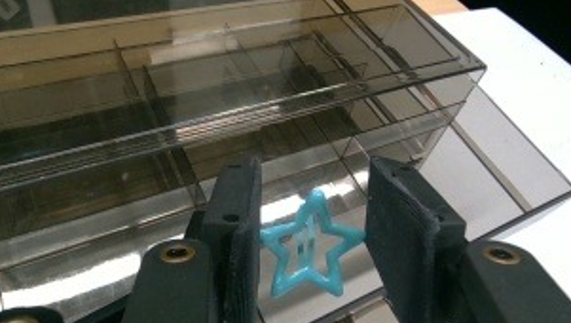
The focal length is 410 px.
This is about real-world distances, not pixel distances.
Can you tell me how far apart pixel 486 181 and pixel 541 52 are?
315 millimetres

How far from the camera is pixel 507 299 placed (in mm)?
61

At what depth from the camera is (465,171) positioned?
212 mm

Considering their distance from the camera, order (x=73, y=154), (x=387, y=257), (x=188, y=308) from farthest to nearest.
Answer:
(x=73, y=154) > (x=387, y=257) > (x=188, y=308)

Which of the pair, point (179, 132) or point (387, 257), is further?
point (179, 132)

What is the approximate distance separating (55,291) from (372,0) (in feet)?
0.758

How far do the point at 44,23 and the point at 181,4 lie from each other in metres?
0.076

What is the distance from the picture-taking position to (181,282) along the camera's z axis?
0.215 feet

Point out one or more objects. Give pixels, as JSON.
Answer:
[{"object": "smoky plastic organiser box", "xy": [169, 56]}, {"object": "star clip", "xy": [302, 270]}]

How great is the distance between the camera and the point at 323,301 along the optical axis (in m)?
0.219

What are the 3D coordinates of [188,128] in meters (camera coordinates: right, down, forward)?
(-0.035, -0.012, 0.152)

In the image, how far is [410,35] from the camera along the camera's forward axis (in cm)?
22.6

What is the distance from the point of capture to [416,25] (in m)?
0.223

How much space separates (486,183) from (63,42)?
23.4cm

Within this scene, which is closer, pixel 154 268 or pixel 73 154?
pixel 154 268

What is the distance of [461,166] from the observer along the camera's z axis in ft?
0.701

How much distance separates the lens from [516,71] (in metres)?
0.403

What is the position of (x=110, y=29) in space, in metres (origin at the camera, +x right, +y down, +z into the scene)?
(-0.099, -0.075, 0.239)
